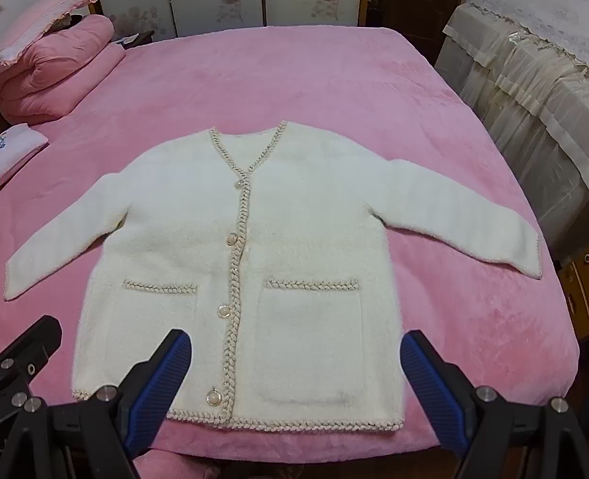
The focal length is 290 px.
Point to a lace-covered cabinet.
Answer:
[557,75]

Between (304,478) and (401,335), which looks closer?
(401,335)

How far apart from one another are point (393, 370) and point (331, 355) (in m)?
0.092

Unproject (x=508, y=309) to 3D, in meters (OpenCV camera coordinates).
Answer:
(0.383, 0.120, 0.411)

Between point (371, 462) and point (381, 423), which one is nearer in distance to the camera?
point (381, 423)

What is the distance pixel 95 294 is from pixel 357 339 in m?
0.456

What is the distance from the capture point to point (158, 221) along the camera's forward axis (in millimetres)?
520

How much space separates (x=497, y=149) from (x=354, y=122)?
0.422 metres

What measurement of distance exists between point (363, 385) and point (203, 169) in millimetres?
514

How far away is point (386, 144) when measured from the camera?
2.104 feet

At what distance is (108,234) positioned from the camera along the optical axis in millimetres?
519

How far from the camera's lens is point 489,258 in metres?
0.461

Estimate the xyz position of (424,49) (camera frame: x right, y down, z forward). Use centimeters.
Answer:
(130.7, -194.1, 230.6)

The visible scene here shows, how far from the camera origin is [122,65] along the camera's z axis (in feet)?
3.699

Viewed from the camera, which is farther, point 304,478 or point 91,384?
point 304,478

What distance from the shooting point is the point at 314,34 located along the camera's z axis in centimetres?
113.3

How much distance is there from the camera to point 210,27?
1.748 m

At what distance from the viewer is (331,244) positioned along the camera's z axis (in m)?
0.486
